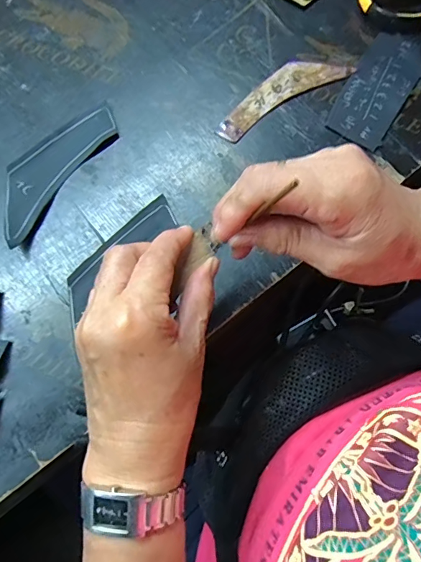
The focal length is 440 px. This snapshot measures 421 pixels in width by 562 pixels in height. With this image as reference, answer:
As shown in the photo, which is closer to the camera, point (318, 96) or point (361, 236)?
point (361, 236)

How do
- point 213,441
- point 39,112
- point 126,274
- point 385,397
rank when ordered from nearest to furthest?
point 126,274 → point 385,397 → point 213,441 → point 39,112

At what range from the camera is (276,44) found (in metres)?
0.389

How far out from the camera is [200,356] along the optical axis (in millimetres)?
245

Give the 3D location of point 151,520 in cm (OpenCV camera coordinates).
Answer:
(-3.0, 12.2, 22.5)

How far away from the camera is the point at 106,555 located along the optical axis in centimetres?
22.7

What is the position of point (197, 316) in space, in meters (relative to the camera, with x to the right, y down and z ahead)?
(-0.008, 0.020, 0.254)

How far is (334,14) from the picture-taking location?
39.3cm

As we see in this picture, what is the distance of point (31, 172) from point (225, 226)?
0.674 feet

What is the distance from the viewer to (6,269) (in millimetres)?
345

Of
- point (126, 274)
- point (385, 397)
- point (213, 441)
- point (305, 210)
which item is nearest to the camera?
point (305, 210)

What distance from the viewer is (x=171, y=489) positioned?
0.233 m

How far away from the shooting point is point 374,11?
1.256 ft

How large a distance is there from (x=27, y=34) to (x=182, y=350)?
0.340m

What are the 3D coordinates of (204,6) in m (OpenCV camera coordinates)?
(-0.006, -0.249, 0.400)

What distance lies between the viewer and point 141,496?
0.734 ft

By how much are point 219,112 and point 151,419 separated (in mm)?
264

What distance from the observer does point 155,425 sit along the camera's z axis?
0.222 metres

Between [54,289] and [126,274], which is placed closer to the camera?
[126,274]

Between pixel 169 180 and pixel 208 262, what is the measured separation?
0.392 ft

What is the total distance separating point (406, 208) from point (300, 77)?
207 millimetres

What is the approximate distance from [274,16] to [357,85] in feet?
0.324

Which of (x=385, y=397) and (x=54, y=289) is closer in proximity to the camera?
(x=385, y=397)
